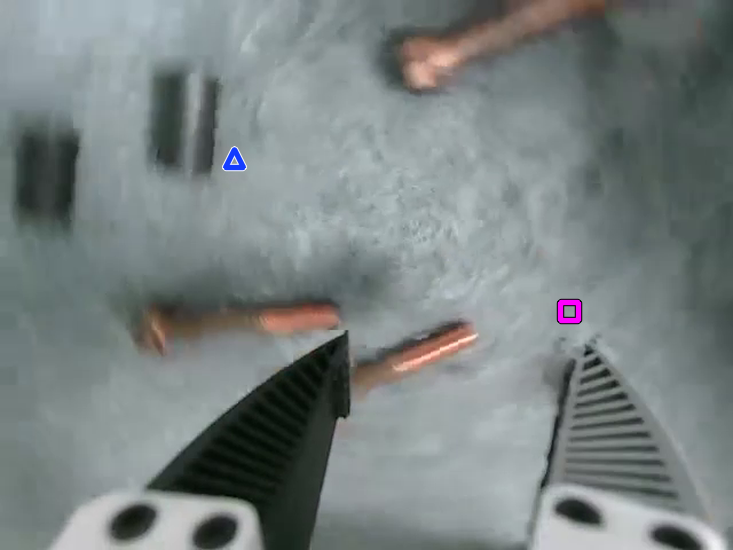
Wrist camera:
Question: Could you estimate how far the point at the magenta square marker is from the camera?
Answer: That's 0.180 meters.

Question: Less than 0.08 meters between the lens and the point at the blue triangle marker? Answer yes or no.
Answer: No.

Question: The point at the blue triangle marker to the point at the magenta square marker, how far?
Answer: Approximately 0.126 meters.

